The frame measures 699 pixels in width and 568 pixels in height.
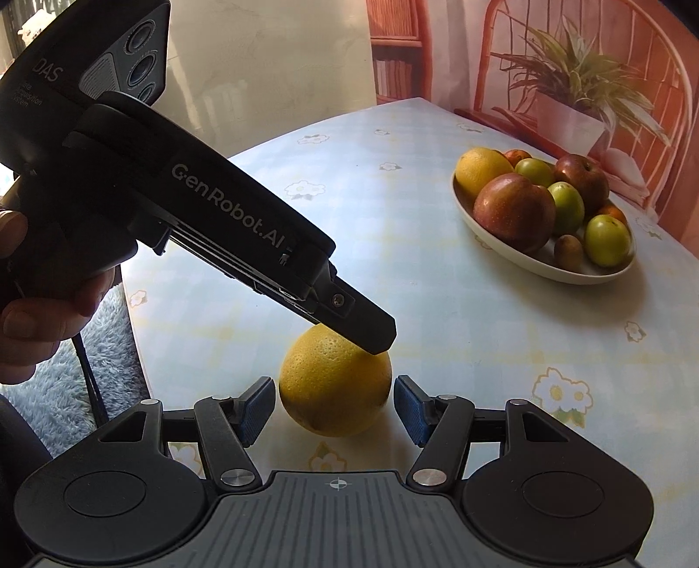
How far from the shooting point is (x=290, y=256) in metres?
0.08

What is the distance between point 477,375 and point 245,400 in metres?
0.14

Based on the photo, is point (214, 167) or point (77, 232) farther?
point (77, 232)

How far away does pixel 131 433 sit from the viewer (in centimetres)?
7.0

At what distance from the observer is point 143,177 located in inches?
2.46

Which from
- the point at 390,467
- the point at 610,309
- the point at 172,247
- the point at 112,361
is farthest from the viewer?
the point at 172,247

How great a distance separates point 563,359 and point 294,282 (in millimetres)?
188

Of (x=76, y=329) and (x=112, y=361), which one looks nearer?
(x=76, y=329)

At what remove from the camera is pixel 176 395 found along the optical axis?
193mm

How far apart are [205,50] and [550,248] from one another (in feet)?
3.47

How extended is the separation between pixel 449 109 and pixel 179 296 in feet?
2.11

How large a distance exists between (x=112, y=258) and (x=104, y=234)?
0.01 meters

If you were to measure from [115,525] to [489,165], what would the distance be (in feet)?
0.99

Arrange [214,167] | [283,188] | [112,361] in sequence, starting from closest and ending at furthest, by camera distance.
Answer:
[214,167] → [112,361] → [283,188]

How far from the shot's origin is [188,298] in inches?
9.82

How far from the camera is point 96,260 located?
0.10m

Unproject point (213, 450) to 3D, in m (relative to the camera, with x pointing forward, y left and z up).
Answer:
(0.065, 0.027, -0.033)

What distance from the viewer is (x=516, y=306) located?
206 millimetres

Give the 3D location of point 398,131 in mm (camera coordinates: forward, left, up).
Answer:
(416, -93, 249)

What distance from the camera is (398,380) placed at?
4.94 inches

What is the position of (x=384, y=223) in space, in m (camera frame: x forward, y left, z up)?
(0.278, -0.044, 0.071)

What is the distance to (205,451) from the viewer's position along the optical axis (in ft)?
0.21
